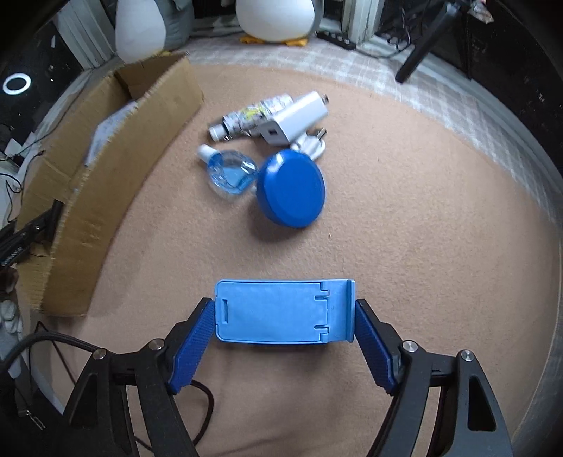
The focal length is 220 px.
Calculate the distance from pixel (x=333, y=268) to pixel (x=335, y=235). [inches] Answer in JSON.
Answer: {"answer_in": 0.9}
As seen in the photo, which lies farther from the camera: pixel (x=369, y=392) or pixel (x=147, y=234)? Answer in JSON.
Answer: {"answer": "pixel (x=147, y=234)"}
Camera distance of pixel (x=110, y=340), in inches? Answer in JSON.
Answer: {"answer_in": 5.3}
From this vantage point, how far off is pixel (x=289, y=430), in inches? Answer in JSON.
Answer: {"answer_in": 4.6}
Depth order question: does pixel (x=333, y=268) come after pixel (x=273, y=168) going away from the camera? Answer in JSON.
Answer: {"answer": true}
Camera distance of pixel (x=335, y=235), in inches? Answer in JSON.
Answer: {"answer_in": 5.8}
Please estimate how far pixel (x=273, y=168) lies from pixel (x=147, y=234). [inches] Answer in JSON.
Answer: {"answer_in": 4.6}
